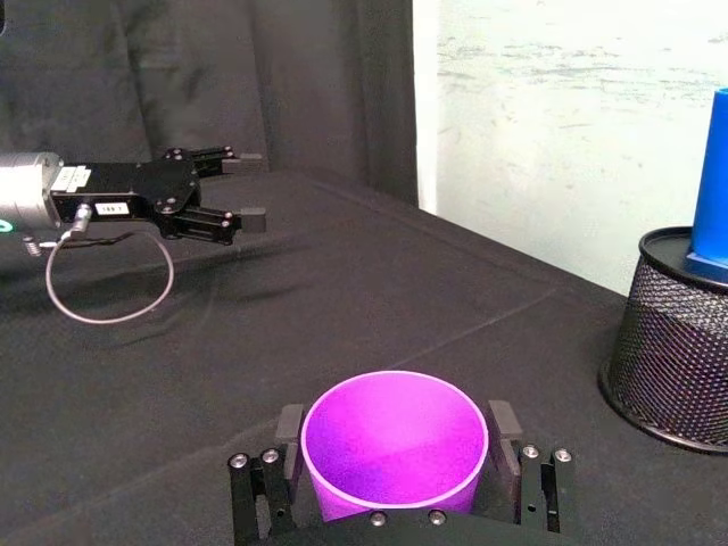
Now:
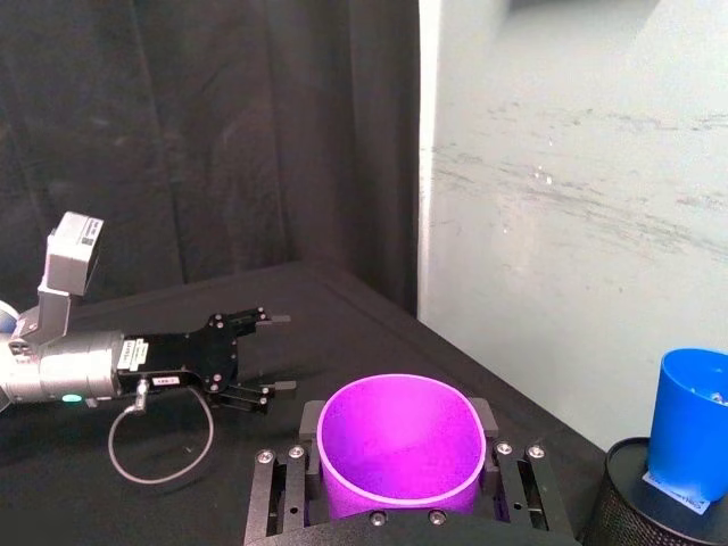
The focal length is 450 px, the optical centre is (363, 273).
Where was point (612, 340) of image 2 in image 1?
[629, 225]
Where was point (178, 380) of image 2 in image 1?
[126, 208]
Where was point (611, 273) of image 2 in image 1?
[628, 147]
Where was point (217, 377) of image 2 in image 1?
[171, 200]
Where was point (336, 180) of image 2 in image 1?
[324, 81]
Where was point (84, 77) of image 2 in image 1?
out of view
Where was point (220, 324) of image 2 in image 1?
[178, 157]
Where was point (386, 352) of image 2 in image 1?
[379, 230]
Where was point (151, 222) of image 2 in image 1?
[121, 117]
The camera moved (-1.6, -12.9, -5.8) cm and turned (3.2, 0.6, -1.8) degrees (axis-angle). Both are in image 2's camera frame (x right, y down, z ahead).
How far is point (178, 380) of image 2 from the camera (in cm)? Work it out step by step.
Same point in image 1: (126, 208)
Lens distortion: small
With the camera's turn undone = (126, 208) rotated by (-3.2, -0.6, 1.8) degrees = (123, 226)
Shift in y = 226 - 380 = -154 px
Pixels from centre = 226 - 273 = -47 px
Depth = (focal length * move down - pixels from centre * move ahead) / shift = (450 * (-12.9) - (-47) * (-5.8)) / (-154) = (-5805 - 272.6) / (-154) = -6077.6 / (-154) = 39.5 cm
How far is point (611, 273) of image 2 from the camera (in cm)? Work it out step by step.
Same point in image 1: (628, 147)
Lens distortion: small
With the camera's turn undone = (628, 147) rotated by (-3.2, -0.6, 1.8) degrees = (622, 182)
Shift in y = 182 - 273 = -91 px
Pixels from centre = 182 - 273 = -91 px
Depth = (focal length * move down - pixels from centre * move ahead) / shift = (450 * (-12.9) - (-91) * (-5.8)) / (-91) = (-5805 - 527.8) / (-91) = -6332.8 / (-91) = 69.6 cm
